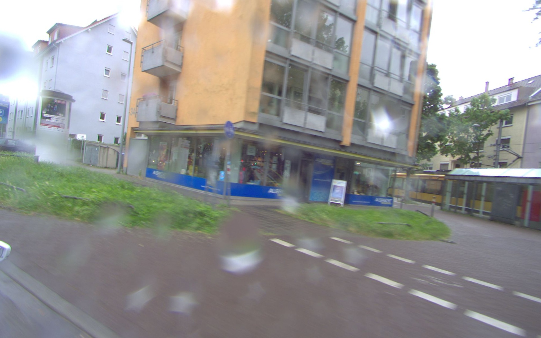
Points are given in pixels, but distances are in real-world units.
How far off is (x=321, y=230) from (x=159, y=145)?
12220 mm

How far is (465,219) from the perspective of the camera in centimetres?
1578

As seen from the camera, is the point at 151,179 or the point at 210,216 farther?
the point at 151,179

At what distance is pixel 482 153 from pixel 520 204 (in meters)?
26.2

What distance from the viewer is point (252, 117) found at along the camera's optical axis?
10.8 m

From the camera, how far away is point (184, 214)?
6.36 metres

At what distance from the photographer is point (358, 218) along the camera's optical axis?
9476mm

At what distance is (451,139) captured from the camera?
34661 mm

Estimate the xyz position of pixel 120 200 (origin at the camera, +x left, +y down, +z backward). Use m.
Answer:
(3.92, 0.59, -7.21)

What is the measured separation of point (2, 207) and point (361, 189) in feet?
57.8

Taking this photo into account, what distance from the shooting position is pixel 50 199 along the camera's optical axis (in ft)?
20.3

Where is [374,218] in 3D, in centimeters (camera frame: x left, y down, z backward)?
(-367, 144, -997)

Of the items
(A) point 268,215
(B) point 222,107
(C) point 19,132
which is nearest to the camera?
(A) point 268,215

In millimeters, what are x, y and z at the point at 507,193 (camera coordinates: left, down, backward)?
(-13328, 931, -15744)

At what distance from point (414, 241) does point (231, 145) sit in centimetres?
754

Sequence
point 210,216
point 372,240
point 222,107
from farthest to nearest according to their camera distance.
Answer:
point 222,107 → point 372,240 → point 210,216

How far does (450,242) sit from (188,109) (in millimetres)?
12525

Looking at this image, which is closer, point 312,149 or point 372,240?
point 372,240

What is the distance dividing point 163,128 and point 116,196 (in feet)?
25.1

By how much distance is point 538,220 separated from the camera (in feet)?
46.3

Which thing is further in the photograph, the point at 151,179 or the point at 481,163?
the point at 481,163

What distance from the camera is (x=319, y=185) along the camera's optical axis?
1452 cm

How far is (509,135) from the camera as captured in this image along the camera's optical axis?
3290 centimetres
